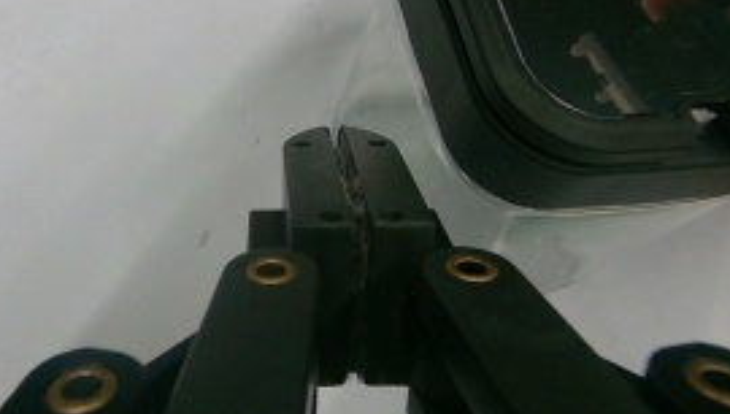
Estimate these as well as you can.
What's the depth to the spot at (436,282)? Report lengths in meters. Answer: about 0.075m
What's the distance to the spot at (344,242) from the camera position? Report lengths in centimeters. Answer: about 8.3cm
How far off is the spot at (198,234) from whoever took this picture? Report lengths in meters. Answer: about 0.163m
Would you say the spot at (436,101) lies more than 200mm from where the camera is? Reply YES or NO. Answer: NO
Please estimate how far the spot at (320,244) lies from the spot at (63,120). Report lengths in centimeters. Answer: about 12.2cm
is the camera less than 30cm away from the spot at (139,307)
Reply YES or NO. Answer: YES
